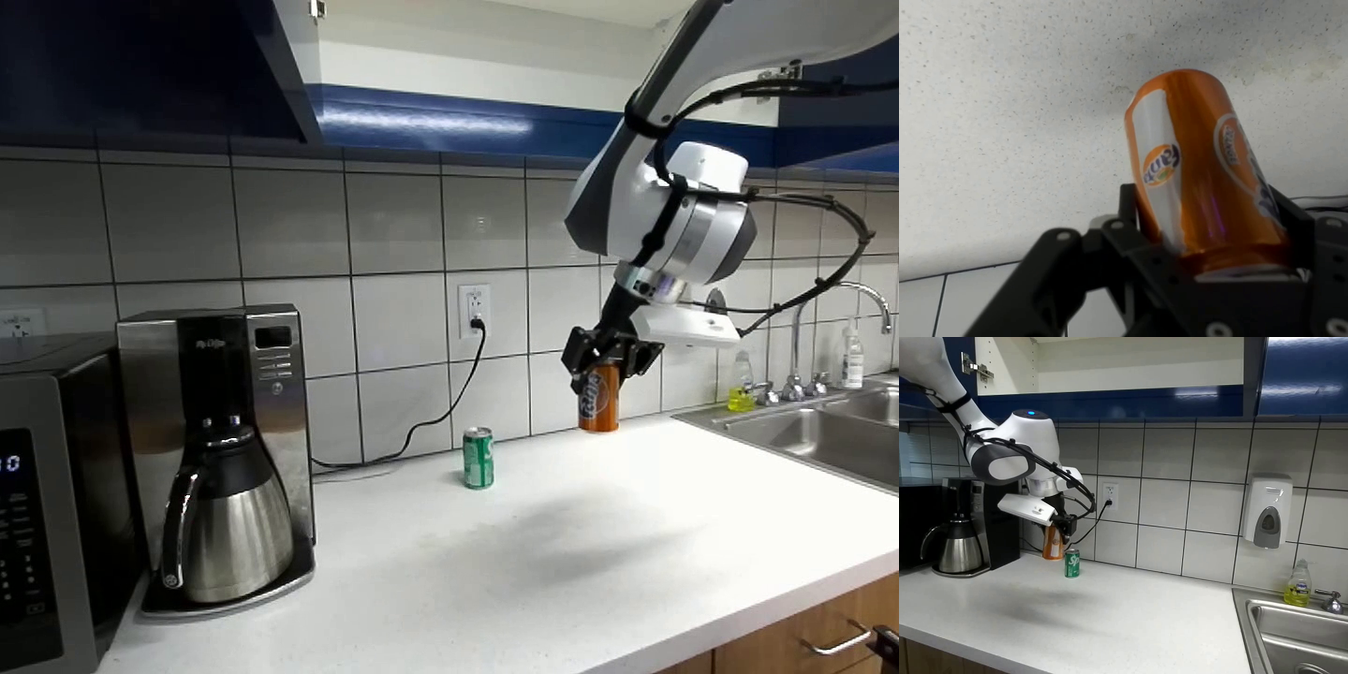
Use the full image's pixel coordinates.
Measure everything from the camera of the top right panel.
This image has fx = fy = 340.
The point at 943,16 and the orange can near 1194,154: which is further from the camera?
point at 943,16
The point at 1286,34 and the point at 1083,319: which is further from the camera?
point at 1083,319
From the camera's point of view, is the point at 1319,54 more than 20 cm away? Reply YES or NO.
YES
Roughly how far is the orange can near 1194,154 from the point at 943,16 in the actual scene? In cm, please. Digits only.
27.3
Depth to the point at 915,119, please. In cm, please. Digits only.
37.0
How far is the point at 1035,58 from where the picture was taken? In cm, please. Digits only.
33.7
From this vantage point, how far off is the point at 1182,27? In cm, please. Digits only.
33.4
